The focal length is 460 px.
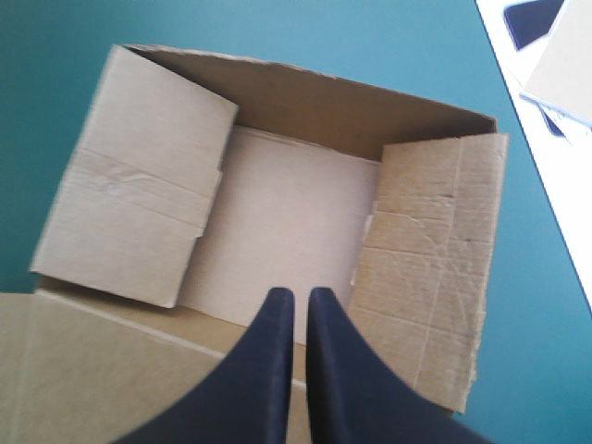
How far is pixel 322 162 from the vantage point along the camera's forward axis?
1.357ft

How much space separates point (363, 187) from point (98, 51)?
306 mm

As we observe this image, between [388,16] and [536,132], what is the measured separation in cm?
17.5

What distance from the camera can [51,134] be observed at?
17.99 inches

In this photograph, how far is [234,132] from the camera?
1.412ft

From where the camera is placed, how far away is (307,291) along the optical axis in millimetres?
387

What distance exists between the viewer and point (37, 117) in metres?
0.464

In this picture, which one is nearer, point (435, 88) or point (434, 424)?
point (434, 424)

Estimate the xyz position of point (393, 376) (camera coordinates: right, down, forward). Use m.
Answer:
(0.017, 0.030, 0.080)

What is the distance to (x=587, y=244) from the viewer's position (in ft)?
1.228

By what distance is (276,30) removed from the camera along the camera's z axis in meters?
0.455

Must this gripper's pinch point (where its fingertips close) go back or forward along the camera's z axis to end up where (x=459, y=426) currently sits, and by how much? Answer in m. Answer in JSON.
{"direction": "back", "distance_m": 0.058}

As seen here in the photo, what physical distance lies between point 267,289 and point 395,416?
330mm

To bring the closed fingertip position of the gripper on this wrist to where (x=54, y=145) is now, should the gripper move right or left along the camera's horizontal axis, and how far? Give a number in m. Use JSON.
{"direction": "left", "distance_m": 0.238}

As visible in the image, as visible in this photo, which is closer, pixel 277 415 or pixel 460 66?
pixel 277 415

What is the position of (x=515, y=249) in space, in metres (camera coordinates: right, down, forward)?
(0.181, 0.040, 0.378)

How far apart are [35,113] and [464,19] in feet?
1.414

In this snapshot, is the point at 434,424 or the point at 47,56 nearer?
the point at 434,424

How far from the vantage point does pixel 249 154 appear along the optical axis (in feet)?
1.389

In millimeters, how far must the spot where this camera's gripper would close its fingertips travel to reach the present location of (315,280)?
269

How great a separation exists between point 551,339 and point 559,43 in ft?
0.856

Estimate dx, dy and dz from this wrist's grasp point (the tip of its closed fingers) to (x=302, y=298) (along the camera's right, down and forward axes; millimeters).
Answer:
(4, 50, 263)

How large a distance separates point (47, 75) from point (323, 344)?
489 mm

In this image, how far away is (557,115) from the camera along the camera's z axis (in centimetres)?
40.2

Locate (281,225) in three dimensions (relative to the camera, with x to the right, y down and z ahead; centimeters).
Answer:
(-1.2, 2.2, 40.3)
